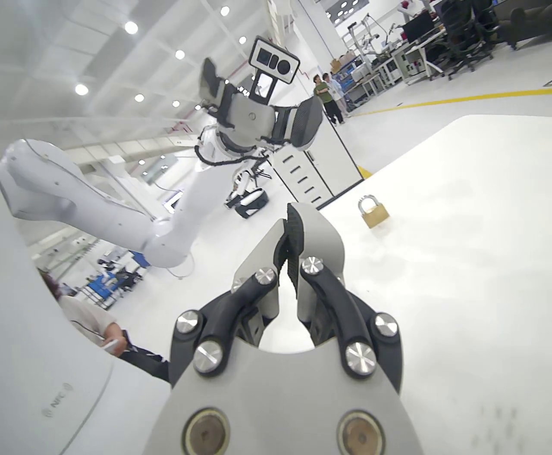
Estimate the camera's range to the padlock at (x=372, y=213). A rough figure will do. 39 cm from the camera.
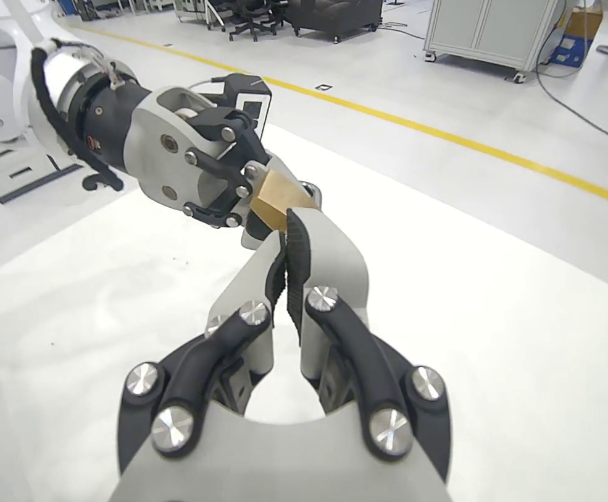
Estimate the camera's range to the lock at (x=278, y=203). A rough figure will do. 17 cm from the camera.
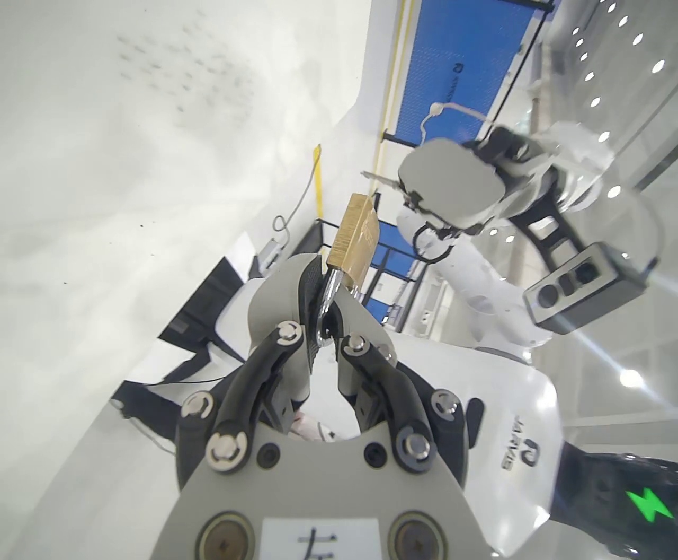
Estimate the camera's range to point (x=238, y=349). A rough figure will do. 49 cm from the camera.
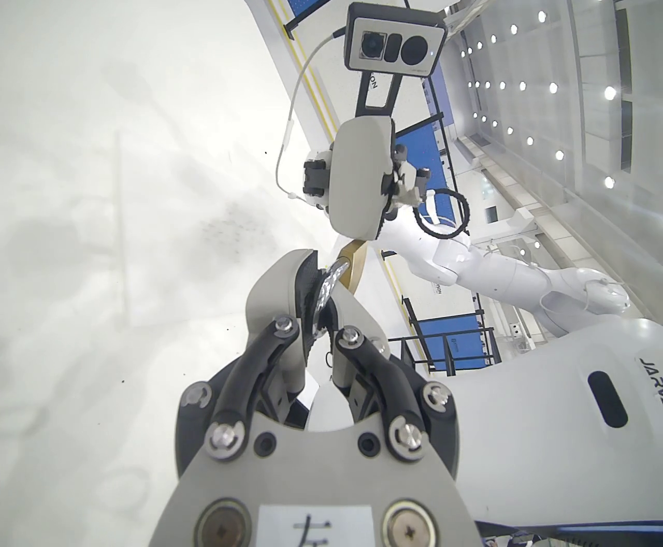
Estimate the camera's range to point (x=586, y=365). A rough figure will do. 30 cm from the camera.
